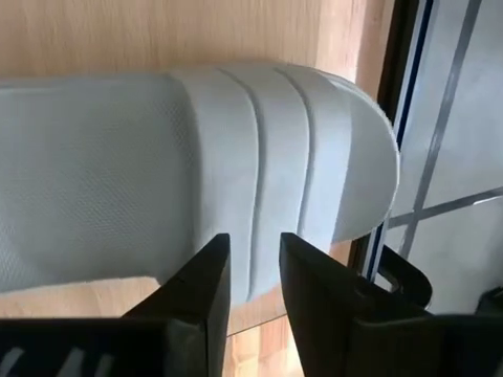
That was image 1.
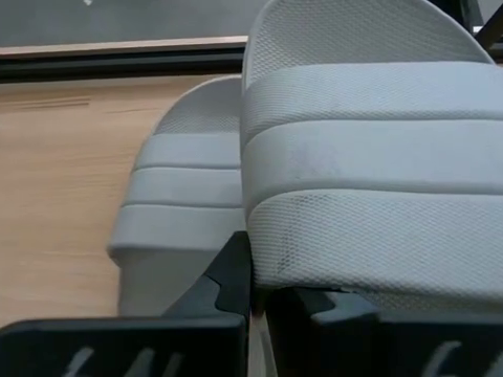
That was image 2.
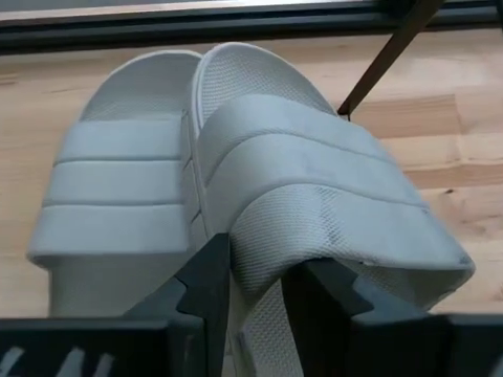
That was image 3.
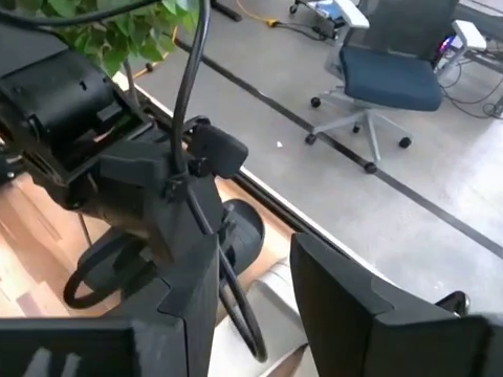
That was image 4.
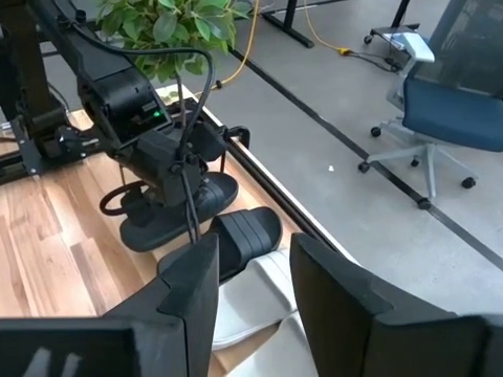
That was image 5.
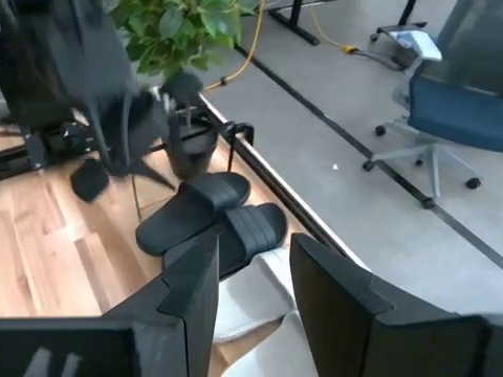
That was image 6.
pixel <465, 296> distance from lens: 1.66 meters
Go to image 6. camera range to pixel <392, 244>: 1.81 meters
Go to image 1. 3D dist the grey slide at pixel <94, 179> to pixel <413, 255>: 2.18 meters
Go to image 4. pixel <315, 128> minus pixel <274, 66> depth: -0.61 meters
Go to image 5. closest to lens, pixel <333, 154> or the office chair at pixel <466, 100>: The office chair at pixel <466, 100>
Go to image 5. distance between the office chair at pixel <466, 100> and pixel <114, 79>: 2.12 meters
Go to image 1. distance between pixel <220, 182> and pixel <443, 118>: 1.81 meters
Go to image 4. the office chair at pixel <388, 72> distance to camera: 1.91 meters
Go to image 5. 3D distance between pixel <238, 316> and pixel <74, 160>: 0.52 meters
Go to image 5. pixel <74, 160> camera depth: 0.74 meters
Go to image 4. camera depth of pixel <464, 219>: 1.95 meters
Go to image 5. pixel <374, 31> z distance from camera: 3.55 meters
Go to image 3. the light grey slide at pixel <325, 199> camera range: 0.09 meters
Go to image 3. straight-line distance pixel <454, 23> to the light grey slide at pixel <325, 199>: 0.30 meters
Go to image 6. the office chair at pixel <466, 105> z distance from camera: 1.91 meters
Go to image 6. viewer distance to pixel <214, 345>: 0.49 meters
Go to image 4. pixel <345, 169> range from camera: 2.07 meters
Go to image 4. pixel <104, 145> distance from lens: 0.23 meters
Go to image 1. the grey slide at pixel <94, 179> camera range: 0.12 meters
